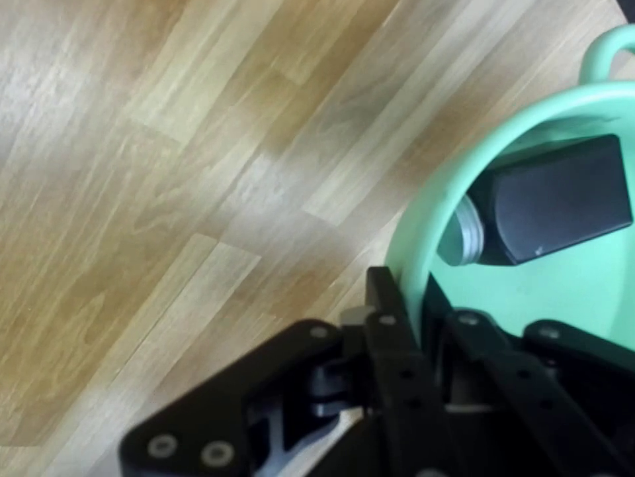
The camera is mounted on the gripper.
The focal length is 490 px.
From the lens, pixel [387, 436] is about 3 inches away.
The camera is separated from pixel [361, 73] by 8 inches.
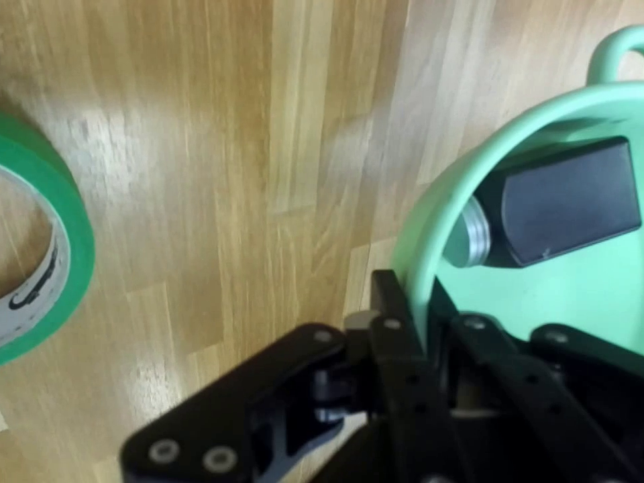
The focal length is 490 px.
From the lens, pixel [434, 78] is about 10 inches away.
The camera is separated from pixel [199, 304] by 10 inches.
